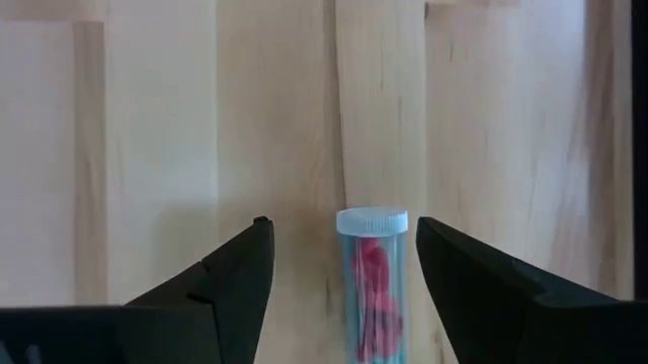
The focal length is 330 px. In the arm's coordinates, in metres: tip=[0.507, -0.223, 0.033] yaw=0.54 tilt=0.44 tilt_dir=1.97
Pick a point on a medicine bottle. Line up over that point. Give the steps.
Medicine bottle: at (372, 289)
Going straight down, the gripper lands at: (347, 230)
Offset right in the image ~ 0.009 m
Offset up in the image ~ -0.022 m
Image right, in the arm's axes = (cos(yaw), sin(yaw)) = (cos(0.54), sin(0.54)) = (0.858, 0.514)
Image up, in the arm's axes = (-sin(yaw), cos(yaw)) = (-0.514, 0.858)
Move = offset right * image right + offset up * image up = 0.009 * (0.858, 0.514) + (-0.022) * (-0.514, 0.858) = (0.019, -0.014) m
Target = tip + move = (0.507, -0.223) + (0.019, -0.014) = (0.526, -0.237) m
Distance to move = sqrt(0.019**2 + (-0.014)**2) = 0.024 m
Lined up before the move (within 0.02 m)? 0.024 >= 0.02, so no
